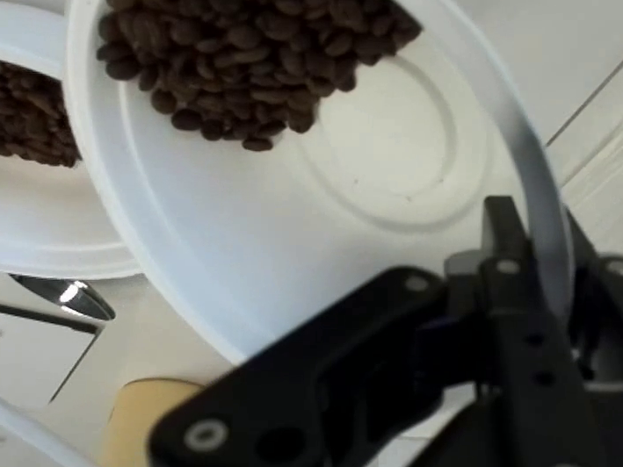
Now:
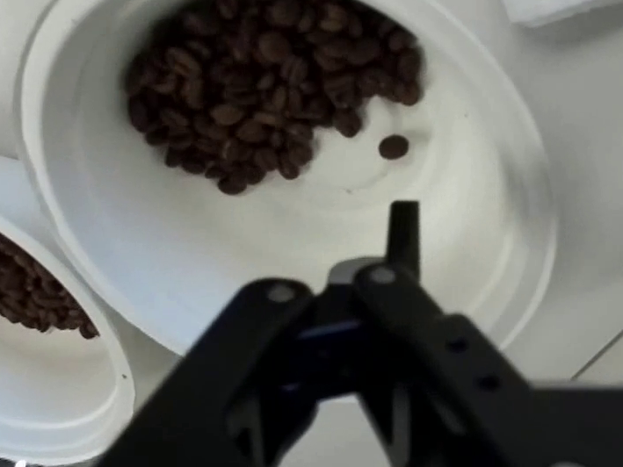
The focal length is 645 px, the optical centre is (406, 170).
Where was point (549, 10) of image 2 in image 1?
out of view
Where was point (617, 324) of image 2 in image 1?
[598, 73]
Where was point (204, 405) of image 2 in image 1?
on the gripper
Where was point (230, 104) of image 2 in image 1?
moved
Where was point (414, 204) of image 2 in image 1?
moved
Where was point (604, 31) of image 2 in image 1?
out of view
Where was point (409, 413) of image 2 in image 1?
on the gripper
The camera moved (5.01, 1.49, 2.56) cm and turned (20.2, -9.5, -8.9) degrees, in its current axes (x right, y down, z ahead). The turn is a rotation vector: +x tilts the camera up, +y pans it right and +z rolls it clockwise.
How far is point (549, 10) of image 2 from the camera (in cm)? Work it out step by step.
Match in image 1: out of view, so can't triangulate
Depth ≈ 16.1 cm
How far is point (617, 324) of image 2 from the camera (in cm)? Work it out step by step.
Match in image 1: (598, 73)
Lens distortion: small
Corrected for the turn = (598, 73) rotated by (-20.2, 9.5, 8.9) degrees = (723, 347)
Shift in x = 723 - 617 = 106 px
Pixels from centre = 723 - 406 = 317 px
Depth = (focal length * move right - pixels from centre * move ahead) / shift = (645 * 5.01 - 317 * 2.56) / 106 = (3231.45 - 811.52) / 106 = 2419.93 / 106 = 22.8 cm
